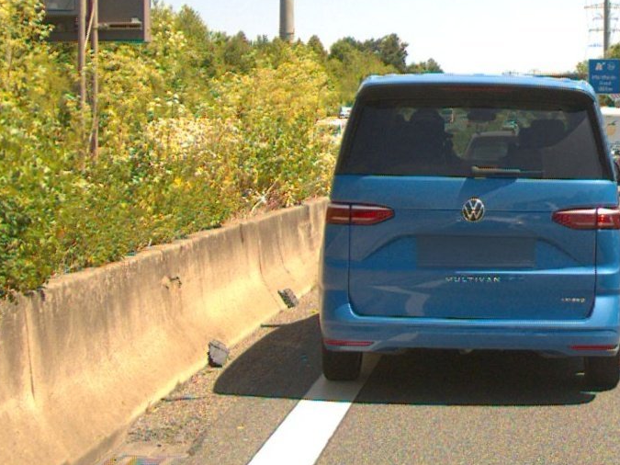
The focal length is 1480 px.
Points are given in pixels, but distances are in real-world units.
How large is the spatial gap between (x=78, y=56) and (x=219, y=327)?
6.73 ft

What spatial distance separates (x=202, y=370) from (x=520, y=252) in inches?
91.6

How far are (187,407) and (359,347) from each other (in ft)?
3.28

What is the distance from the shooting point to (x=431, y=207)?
854 cm

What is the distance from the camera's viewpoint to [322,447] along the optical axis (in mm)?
7406

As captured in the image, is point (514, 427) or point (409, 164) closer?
point (514, 427)

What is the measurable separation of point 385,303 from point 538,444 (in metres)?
1.18

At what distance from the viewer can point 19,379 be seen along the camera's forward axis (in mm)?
6679

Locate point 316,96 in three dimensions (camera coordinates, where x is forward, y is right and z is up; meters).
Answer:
(18.99, 0.09, 1.64)

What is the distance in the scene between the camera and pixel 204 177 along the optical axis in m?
11.9

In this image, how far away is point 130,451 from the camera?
7.68m

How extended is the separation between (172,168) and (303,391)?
3122 mm

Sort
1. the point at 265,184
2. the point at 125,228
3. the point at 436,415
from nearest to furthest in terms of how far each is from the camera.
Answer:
the point at 436,415, the point at 125,228, the point at 265,184

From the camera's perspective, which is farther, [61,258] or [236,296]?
[236,296]

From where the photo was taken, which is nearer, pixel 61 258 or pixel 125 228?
pixel 61 258

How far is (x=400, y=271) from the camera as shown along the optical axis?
28.1 feet

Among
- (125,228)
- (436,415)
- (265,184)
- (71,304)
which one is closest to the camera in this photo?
(71,304)

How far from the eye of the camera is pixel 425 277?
28.0 ft

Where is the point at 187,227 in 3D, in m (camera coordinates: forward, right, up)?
(10.32, -0.81, 0.04)

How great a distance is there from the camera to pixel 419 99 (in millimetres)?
8635

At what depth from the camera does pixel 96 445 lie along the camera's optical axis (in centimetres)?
737

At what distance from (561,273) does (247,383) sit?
212 cm

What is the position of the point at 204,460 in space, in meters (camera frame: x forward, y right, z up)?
(7.25, -0.49, -1.02)
